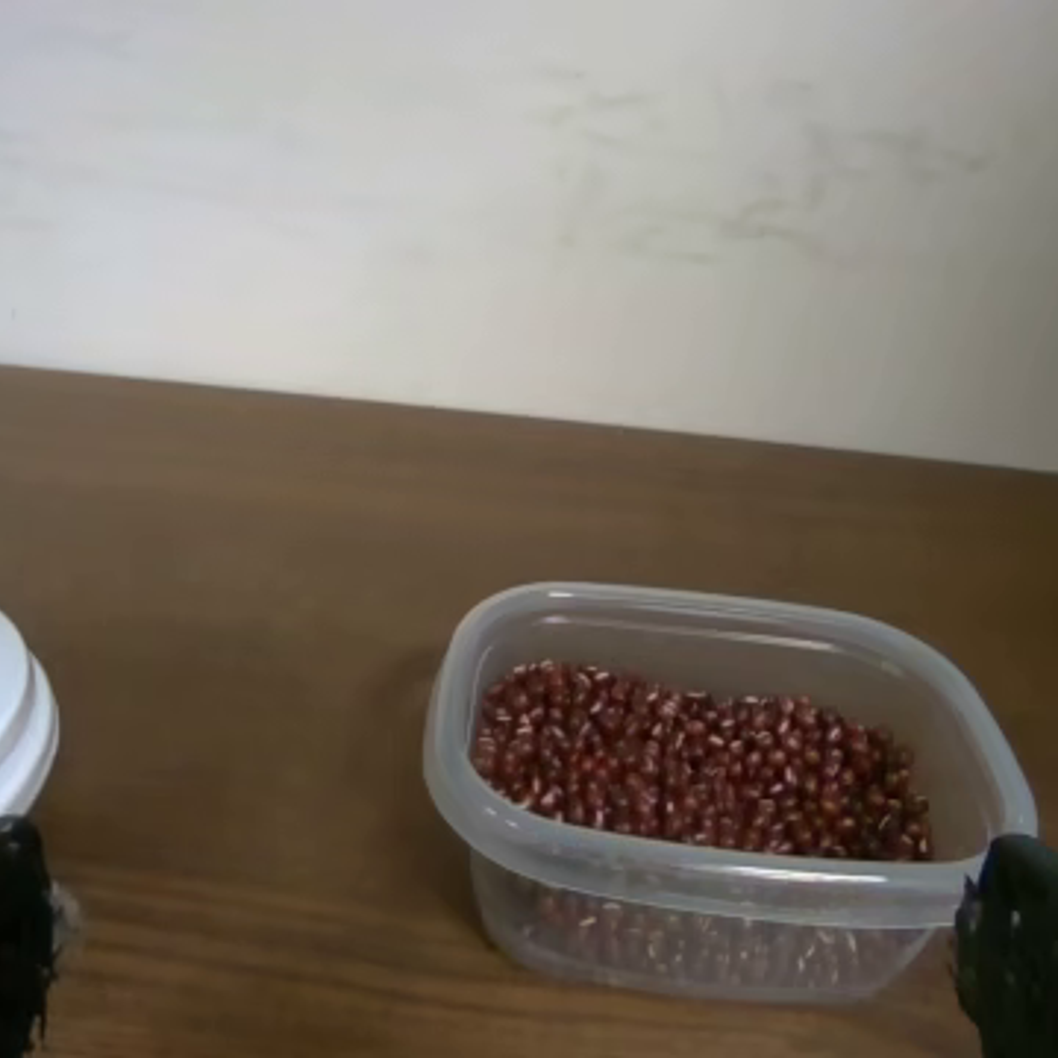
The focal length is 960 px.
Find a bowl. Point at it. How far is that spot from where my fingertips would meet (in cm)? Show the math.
Where the fingertips would meet: pixel (519, 878), depth ≈ 9.5 cm
Bowl: pixel (689, 921), depth ≈ 24.2 cm
Forward = object depth − fingertip depth = 24.2 − 9.5 = 14.7 cm
Right of the fingertips ≈ 4.3 cm
Down from the fingertips ≈ 6.5 cm
Total distance = √(forward² + right² + down²) = √(14.7² + 4.3² + 6.5²) = 16.6 cm
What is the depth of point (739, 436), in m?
0.628
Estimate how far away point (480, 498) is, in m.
0.524
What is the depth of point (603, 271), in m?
0.582
